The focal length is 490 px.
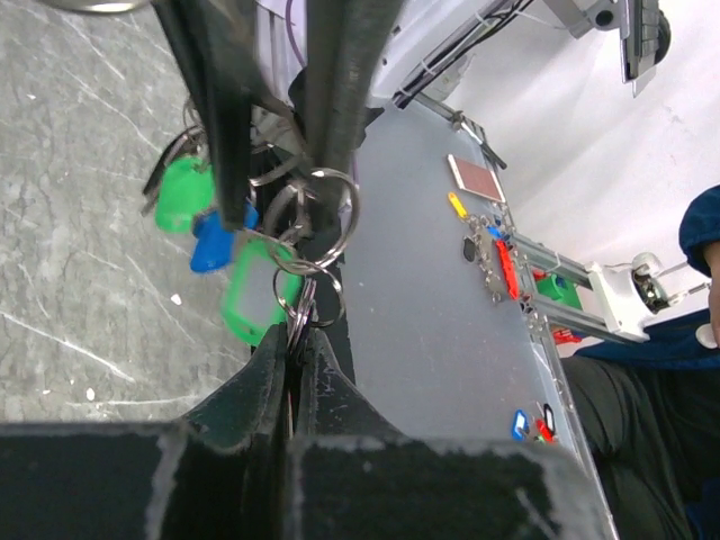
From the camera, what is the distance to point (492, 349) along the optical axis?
2.317 ft

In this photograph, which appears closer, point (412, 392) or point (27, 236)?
point (27, 236)

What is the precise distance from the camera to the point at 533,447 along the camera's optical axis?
34 mm

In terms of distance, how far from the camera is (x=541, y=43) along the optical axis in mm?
1102

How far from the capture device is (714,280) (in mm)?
870

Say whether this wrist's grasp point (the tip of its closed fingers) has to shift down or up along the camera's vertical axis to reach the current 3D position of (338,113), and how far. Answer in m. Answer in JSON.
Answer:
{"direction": "up", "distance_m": 0.053}

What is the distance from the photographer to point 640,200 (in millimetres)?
1822

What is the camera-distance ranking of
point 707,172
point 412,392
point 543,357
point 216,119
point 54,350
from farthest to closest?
point 707,172 > point 543,357 > point 412,392 > point 54,350 > point 216,119

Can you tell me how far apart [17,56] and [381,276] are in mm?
438

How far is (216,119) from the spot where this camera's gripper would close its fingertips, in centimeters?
7.0

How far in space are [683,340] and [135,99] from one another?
1063 mm

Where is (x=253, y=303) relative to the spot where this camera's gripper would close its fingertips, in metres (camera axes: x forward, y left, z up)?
(-0.012, 0.013, 0.009)

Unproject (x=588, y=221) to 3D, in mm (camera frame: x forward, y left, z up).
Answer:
(1913, -866, 186)

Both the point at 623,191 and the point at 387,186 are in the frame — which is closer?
the point at 387,186

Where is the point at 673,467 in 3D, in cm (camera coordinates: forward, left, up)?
(95.1, -58.8, -37.2)

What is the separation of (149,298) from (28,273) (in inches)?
3.57

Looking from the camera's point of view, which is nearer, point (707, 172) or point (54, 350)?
point (54, 350)

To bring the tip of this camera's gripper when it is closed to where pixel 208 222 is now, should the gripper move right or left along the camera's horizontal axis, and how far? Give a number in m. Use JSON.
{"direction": "left", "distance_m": 0.040}

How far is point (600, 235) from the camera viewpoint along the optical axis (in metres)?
2.02

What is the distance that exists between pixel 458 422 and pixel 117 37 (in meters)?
0.58

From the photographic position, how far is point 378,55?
10.3 centimetres

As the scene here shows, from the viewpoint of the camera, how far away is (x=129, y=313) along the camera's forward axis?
0.38 metres

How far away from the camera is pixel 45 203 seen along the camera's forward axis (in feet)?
1.22

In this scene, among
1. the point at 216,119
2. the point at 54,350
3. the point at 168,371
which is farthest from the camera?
the point at 168,371

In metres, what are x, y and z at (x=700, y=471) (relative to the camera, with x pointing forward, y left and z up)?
(0.925, -0.618, -0.369)

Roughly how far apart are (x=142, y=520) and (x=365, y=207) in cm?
63.0
